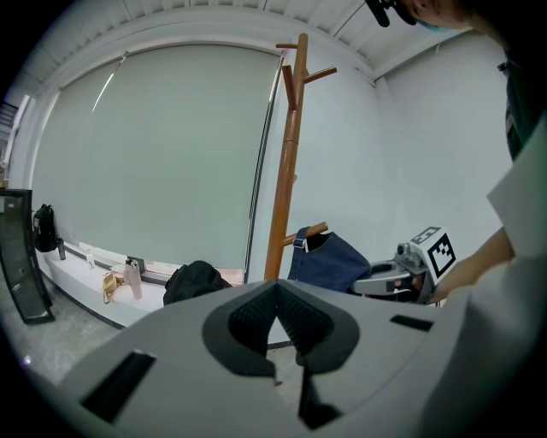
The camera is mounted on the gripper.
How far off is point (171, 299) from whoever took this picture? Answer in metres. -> Its depth is about 0.417 metres.
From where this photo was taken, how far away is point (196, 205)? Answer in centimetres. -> 68.5 centimetres, roughly.
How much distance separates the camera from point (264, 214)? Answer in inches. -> I'd estimate 24.3 inches.
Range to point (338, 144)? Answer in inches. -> It's roughly 27.5 inches from the lens.
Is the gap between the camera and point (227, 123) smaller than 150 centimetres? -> yes
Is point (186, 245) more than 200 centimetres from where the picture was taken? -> no
